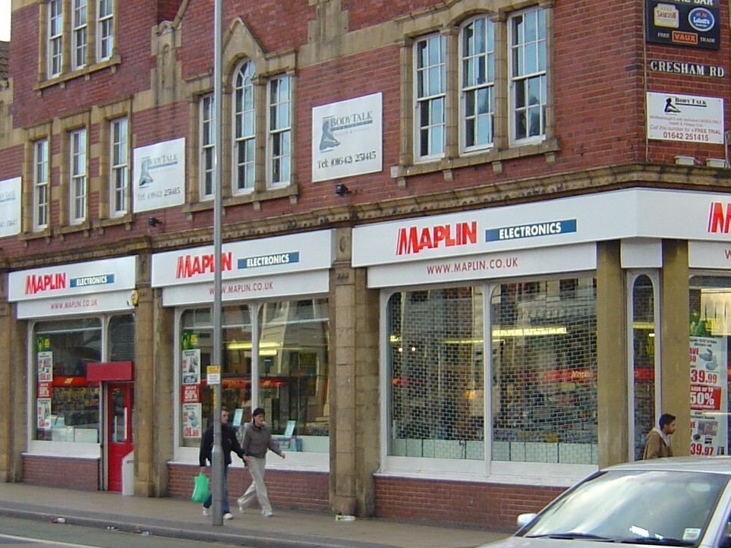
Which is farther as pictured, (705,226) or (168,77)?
(168,77)

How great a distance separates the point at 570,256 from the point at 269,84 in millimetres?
7864

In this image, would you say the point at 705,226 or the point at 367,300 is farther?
the point at 367,300

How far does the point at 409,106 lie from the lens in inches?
882

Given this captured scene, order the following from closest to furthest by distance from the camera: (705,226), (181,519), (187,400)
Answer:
1. (705,226)
2. (181,519)
3. (187,400)

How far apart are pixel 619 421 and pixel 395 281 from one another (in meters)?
4.88

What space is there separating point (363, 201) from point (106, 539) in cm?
668

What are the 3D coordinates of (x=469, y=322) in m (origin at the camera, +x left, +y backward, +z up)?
(-1.54, -21.45, -0.72)

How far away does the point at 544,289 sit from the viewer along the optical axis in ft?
67.1

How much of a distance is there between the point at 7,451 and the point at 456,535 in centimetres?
1525

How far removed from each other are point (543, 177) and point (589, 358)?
2.57m

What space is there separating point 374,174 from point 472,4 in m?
3.19

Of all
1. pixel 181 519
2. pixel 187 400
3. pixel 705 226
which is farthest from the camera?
pixel 187 400

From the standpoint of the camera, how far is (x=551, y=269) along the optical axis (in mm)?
20100

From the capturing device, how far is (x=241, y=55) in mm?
26005

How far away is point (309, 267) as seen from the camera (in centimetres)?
2397

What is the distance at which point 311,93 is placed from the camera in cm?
2433

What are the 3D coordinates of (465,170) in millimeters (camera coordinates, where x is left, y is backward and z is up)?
(-1473, -21384, 1527)

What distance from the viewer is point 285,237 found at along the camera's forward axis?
967 inches

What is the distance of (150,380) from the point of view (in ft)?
91.3

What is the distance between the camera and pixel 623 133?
19.1m

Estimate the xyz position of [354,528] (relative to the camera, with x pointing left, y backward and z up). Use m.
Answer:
(0.17, -21.25, -3.79)

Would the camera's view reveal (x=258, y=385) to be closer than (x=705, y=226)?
No
